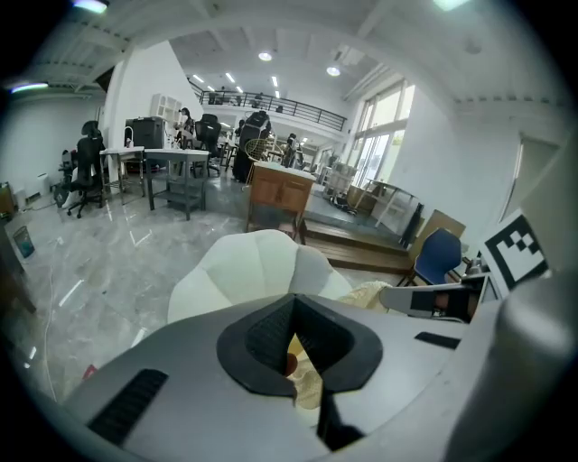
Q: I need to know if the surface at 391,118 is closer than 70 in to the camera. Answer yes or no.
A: No
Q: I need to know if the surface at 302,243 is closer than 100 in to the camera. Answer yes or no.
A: Yes
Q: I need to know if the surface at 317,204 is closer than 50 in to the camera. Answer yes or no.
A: No
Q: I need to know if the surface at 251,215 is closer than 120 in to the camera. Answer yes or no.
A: Yes
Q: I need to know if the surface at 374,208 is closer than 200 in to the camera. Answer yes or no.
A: Yes
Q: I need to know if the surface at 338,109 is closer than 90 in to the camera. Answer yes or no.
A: No
